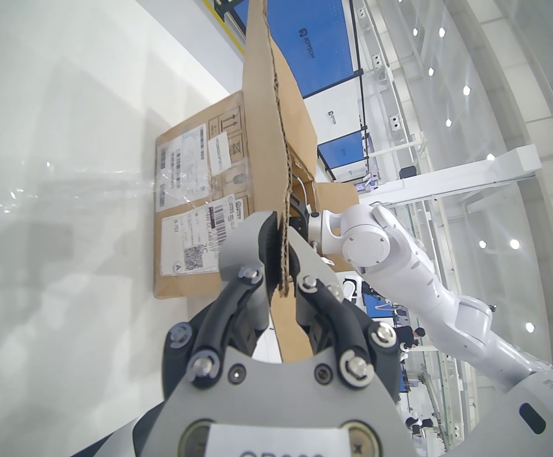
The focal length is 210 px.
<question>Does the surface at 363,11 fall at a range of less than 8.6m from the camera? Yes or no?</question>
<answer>Yes.</answer>
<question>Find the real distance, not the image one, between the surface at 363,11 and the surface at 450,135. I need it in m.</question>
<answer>3.44m.</answer>
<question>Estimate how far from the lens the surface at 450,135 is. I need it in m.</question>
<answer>4.81m.</answer>
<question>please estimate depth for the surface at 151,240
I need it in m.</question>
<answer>0.27m.</answer>
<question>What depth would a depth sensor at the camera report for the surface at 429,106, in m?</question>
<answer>4.99m.</answer>
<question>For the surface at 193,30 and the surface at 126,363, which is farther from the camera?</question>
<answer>The surface at 193,30.</answer>
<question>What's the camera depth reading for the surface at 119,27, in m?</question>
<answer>0.27m.</answer>
